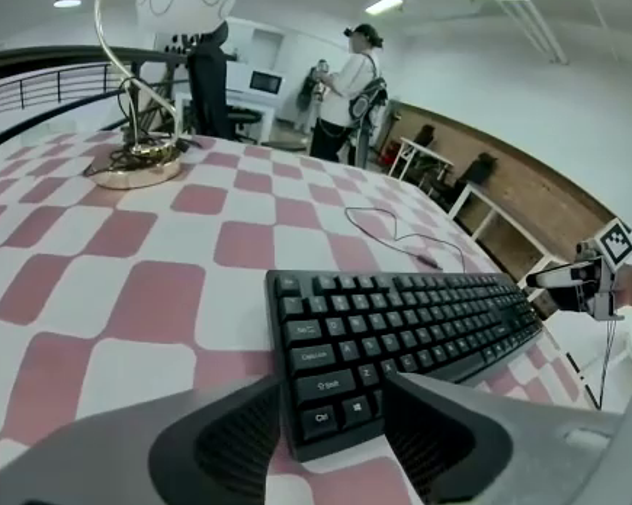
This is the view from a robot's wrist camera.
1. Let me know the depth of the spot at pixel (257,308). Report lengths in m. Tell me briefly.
The camera sees the spot at pixel (257,308) at a depth of 0.20 metres.
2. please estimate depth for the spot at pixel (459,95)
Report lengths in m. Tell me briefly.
The spot at pixel (459,95) has a depth from the camera of 2.89 metres.
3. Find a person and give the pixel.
(355,89)
